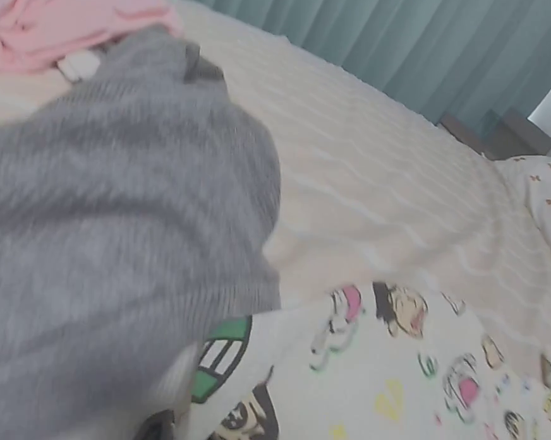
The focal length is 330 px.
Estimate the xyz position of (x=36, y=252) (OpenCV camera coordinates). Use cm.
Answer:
(-5.4, 0.7, 6.2)

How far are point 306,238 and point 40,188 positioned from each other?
0.196 meters

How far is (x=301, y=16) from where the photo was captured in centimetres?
118.1

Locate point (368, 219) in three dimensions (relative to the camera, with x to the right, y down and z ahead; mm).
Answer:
(88, -1, 318)

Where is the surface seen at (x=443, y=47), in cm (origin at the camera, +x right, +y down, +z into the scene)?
(72.1, -69.7, 126.2)

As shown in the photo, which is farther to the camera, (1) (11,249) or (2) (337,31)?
(2) (337,31)

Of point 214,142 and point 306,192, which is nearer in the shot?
point 214,142

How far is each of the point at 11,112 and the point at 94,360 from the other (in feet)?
0.763

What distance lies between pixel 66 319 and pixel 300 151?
1.053ft

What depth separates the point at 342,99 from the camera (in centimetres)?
64.8

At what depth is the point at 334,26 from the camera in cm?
121.2

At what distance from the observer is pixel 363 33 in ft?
4.039

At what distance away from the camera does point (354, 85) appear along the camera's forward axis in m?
0.867

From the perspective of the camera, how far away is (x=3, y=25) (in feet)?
0.690

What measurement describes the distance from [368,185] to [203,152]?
298 millimetres

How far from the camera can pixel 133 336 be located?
66mm

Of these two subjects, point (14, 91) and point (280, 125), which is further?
point (280, 125)

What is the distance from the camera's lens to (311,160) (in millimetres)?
351

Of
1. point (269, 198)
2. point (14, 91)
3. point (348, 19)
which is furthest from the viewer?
point (348, 19)

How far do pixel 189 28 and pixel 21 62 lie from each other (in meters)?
0.432

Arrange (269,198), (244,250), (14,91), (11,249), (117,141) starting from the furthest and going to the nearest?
(14,91) → (269,198) → (244,250) → (117,141) → (11,249)

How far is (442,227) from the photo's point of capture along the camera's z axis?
410 millimetres

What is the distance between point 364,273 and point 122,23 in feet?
1.015
